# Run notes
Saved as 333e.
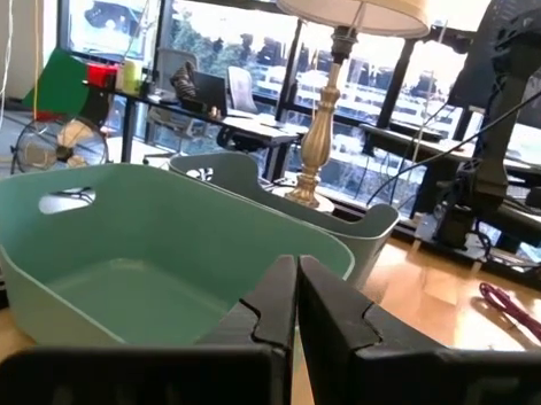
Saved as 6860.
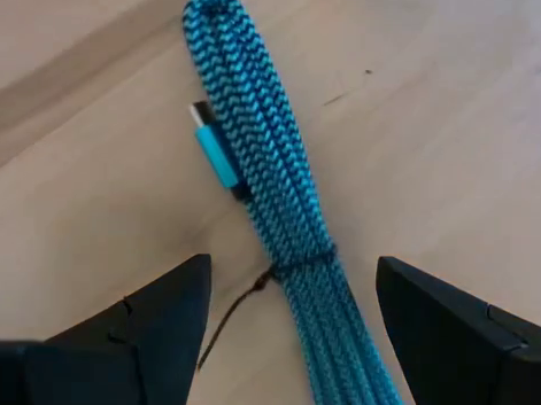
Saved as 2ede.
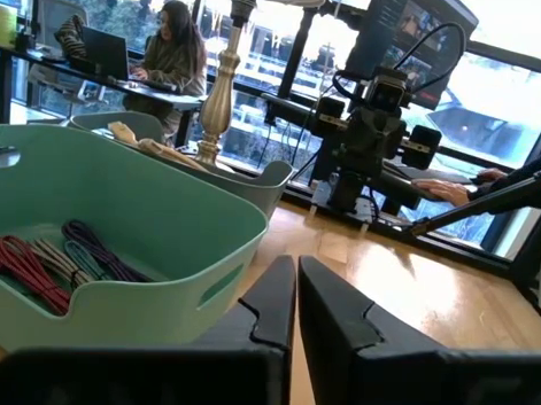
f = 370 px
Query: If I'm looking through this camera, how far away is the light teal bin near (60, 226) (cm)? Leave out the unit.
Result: 41.2
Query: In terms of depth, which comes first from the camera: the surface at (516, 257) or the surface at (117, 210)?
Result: surface at (117, 210)
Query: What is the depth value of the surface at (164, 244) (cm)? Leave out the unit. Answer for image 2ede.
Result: 37.7
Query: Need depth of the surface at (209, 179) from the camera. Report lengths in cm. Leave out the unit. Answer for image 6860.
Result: 11.8
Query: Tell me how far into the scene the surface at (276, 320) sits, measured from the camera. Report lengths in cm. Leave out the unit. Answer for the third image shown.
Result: 6.6
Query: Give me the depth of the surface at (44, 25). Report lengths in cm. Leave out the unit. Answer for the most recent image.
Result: 283.2
